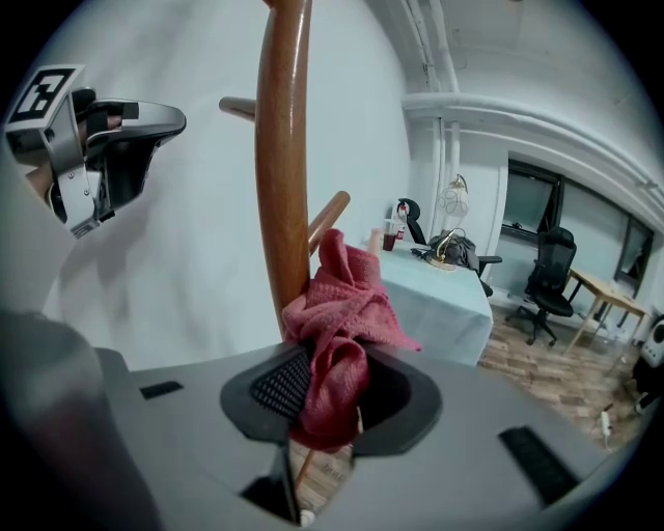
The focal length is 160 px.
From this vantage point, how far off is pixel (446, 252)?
about 658mm

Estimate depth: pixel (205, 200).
about 249mm

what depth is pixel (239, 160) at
about 274mm

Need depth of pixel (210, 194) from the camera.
about 252mm

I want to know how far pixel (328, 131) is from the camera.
about 456mm

